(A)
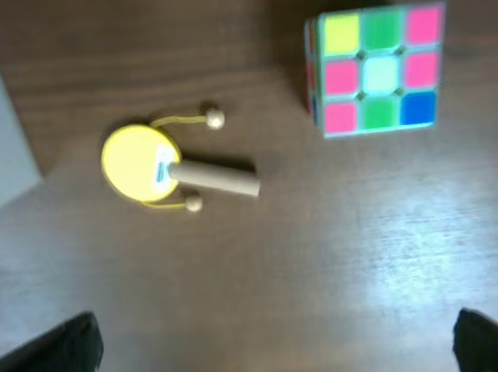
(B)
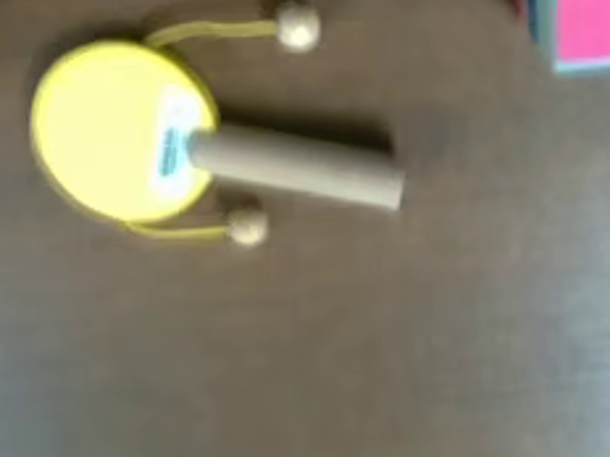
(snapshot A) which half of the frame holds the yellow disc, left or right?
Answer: Left
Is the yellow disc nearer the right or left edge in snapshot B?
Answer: Left
